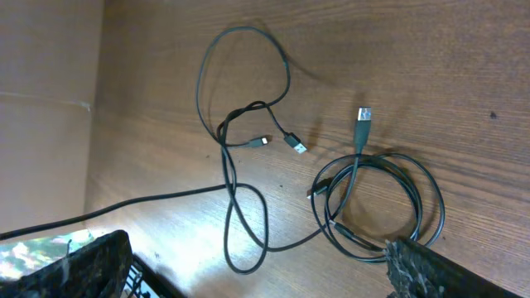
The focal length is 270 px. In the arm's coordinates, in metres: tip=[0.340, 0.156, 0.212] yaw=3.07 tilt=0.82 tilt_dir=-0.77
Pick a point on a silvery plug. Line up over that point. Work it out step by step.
Silvery plug: at (363, 116)
Spot straight below the gripper: (405, 195)
Error right in the image ≈ -0.034 m
Error up in the image ≈ 0.081 m
Image right, in the arm's axes = (cos(yaw), sin(yaw)) = (cos(3.07), sin(3.07)) = (-0.997, 0.072)
Image up, in the arm's axes = (-sin(yaw), cos(yaw)) = (-0.072, -0.997)
Move = error right × image right + error up × image up = -0.034 × (-0.997, 0.072) + 0.081 × (-0.072, -0.997) = (0.028, -0.083) m
Goal = tip + move = (0.340, 0.156) + (0.028, -0.083) = (0.368, 0.073) m
Length of the move = √(0.028² + (-0.083)²) = 0.088 m
Lined up before moving (within 0.02 m)? 0.088 ≥ 0.02, so no
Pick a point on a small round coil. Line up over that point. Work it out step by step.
Small round coil: at (437, 206)
Spot straight below the gripper: (405, 195)
Error right in the image ≈ 0.027 m
Error up in the image ≈ -0.007 m
Image right, in the arm's axes = (cos(yaw), sin(yaw)) = (cos(3.07), sin(3.07)) = (-0.997, 0.072)
Image up, in the arm's axes = (-sin(yaw), cos(yaw)) = (-0.072, -0.997)
Move = error right × image right + error up × image up = 0.027 × (-0.997, 0.072) + (-0.007) × (-0.072, -0.997) = (-0.026, 0.009) m
Goal = tip + move = (0.340, 0.156) + (-0.026, 0.009) = (0.314, 0.165) m
Length of the move = √((-0.026)² + 0.009²) = 0.028 m
Lined up before moving (within 0.02 m)? 0.028 ≥ 0.02, so no
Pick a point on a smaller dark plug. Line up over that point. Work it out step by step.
Smaller dark plug: at (296, 145)
Spot straight below the gripper: (405, 195)
Error right in the image ≈ -0.125 m
Error up in the image ≈ 0.056 m
Image right, in the arm's axes = (cos(yaw), sin(yaw)) = (cos(3.07), sin(3.07)) = (-0.997, 0.072)
Image up, in the arm's axes = (-sin(yaw), cos(yaw)) = (-0.072, -0.997)
Move = error right × image right + error up × image up = -0.125 × (-0.997, 0.072) + 0.056 × (-0.072, -0.997) = (0.121, -0.065) m
Goal = tip + move = (0.340, 0.156) + (0.121, -0.065) = (0.461, 0.091) m
Length of the move = √(0.121² + (-0.065)²) = 0.137 m
Lined up before moving (within 0.02 m)? 0.137 ≥ 0.02, so no
